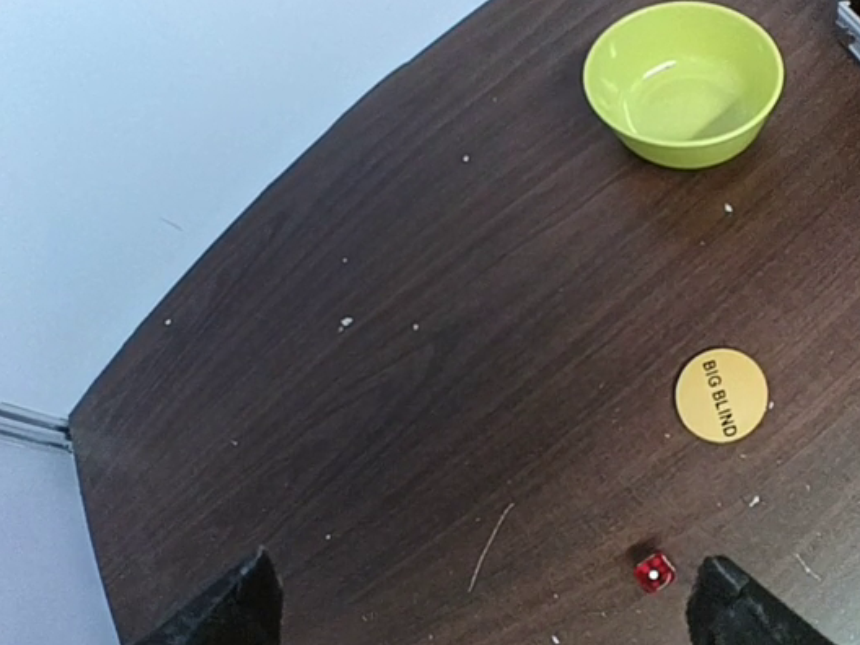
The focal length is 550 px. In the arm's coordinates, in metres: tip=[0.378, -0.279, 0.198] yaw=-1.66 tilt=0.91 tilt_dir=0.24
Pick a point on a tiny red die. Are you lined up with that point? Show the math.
Tiny red die: at (653, 570)
Where the gripper would land, going straight down: (624, 555)
Error right in the image ≈ 0.016 m
Error up in the image ≈ -0.008 m
Image right, in the arm's axes = (cos(yaw), sin(yaw)) = (cos(-1.66), sin(-1.66)) = (-0.089, -0.996)
Image up, in the arm's axes = (-sin(yaw), cos(yaw)) = (0.996, -0.089)
Move = error right × image right + error up × image up = 0.016 × (-0.089, -0.996) + (-0.008) × (0.996, -0.089) = (-0.009, -0.015) m
New position = tip + move = (0.378, -0.279) + (-0.009, -0.015) = (0.369, -0.294) m
Distance to move = √((-0.009)² + (-0.015)²) = 0.017 m
Lined up (within 0.02 m)? 0.017 < 0.02, so yes
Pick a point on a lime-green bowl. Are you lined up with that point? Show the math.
Lime-green bowl: at (683, 77)
Where the gripper would land, going straight down: (624, 555)
Error right in the image ≈ 0.071 m
Error up in the image ≈ 0.272 m
Image right, in the arm's axes = (cos(yaw), sin(yaw)) = (cos(-1.66), sin(-1.66)) = (-0.089, -0.996)
Image up, in the arm's axes = (-sin(yaw), cos(yaw)) = (0.996, -0.089)
Move = error right × image right + error up × image up = 0.071 × (-0.089, -0.996) + 0.272 × (0.996, -0.089) = (0.265, -0.095) m
New position = tip + move = (0.378, -0.279) + (0.265, -0.095) = (0.643, -0.374) m
Distance to move = √(0.265² + (-0.095)²) = 0.282 m
Lined up (within 0.02 m)? 0.282 ≥ 0.02, so no
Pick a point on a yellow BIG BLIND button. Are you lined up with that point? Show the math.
Yellow BIG BLIND button: at (722, 386)
Where the gripper would land, going straight down: (624, 555)
Error right in the image ≈ 0.056 m
Error up in the image ≈ 0.080 m
Image right, in the arm's axes = (cos(yaw), sin(yaw)) = (cos(-1.66), sin(-1.66)) = (-0.089, -0.996)
Image up, in the arm's axes = (-sin(yaw), cos(yaw)) = (0.996, -0.089)
Move = error right × image right + error up × image up = 0.056 × (-0.089, -0.996) + 0.080 × (0.996, -0.089) = (0.075, -0.063) m
New position = tip + move = (0.378, -0.279) + (0.075, -0.063) = (0.453, -0.342) m
Distance to move = √(0.075² + (-0.063)²) = 0.098 m
Lined up (within 0.02 m)? 0.098 ≥ 0.02, so no
